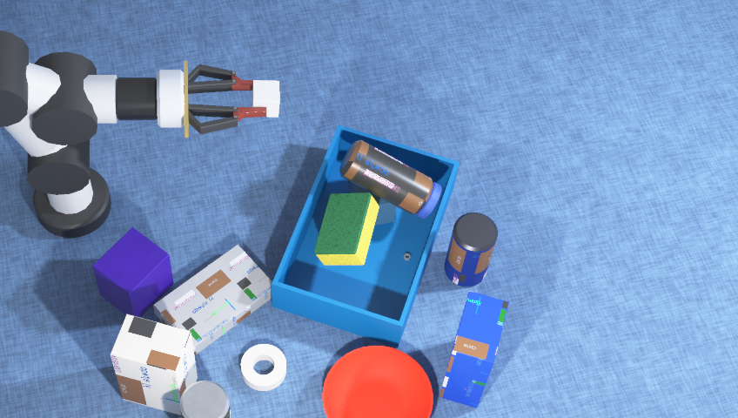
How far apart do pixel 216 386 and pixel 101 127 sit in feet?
1.82

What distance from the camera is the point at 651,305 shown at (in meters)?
1.91

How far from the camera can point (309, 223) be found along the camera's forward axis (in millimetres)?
1934

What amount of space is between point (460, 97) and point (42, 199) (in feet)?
2.31

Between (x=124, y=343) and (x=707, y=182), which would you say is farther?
(x=707, y=182)

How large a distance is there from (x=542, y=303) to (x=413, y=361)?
239 mm

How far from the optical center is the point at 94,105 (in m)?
1.69

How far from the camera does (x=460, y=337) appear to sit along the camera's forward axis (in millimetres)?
1683

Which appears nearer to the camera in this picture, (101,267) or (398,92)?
(101,267)

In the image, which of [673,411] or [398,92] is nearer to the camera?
[673,411]

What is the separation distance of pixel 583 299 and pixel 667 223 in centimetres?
20.5

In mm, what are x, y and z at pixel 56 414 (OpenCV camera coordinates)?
(-445, 291, 1764)

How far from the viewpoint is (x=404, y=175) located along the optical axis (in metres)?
1.85

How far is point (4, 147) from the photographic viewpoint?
78.11 inches

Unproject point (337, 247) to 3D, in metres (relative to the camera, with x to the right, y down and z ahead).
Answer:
(-0.046, 0.057, 1.816)

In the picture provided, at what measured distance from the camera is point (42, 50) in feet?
6.84

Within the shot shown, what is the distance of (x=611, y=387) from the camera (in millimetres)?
1840
